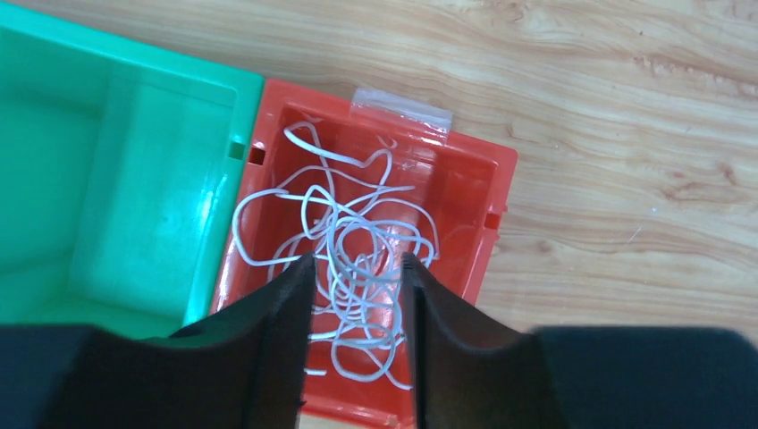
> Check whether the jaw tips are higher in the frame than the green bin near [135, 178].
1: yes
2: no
2: no
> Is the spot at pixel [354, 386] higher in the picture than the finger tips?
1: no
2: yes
1: no
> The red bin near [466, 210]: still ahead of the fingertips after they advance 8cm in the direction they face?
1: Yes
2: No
2: No
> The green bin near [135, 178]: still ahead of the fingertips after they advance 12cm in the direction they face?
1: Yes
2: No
2: No
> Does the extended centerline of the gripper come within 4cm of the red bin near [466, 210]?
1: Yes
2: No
2: No
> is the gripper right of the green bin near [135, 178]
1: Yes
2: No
1: Yes
